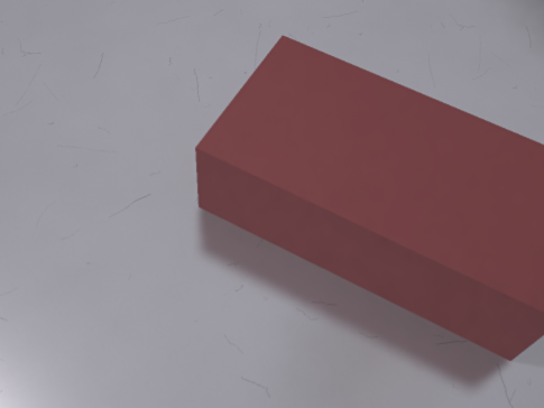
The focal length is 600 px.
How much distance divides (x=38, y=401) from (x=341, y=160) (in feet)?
0.35

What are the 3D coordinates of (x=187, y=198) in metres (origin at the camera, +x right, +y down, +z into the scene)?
(-0.028, -0.002, 0.200)

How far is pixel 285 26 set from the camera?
249 millimetres

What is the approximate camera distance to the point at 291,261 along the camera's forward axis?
7.48 inches

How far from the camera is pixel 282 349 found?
174 millimetres

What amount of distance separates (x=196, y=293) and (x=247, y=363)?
1.05 inches

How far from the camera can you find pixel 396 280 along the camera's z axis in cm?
17.4

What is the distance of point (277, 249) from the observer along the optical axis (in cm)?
19.2

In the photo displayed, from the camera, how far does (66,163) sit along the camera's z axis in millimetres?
204

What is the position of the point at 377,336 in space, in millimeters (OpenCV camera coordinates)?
(31, 40, 179)

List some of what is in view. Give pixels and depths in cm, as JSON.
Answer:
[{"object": "block", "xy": [400, 195], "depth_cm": 16.9}]

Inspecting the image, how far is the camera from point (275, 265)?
0.19m

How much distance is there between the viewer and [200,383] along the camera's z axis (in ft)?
0.55

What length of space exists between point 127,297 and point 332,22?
0.14 metres
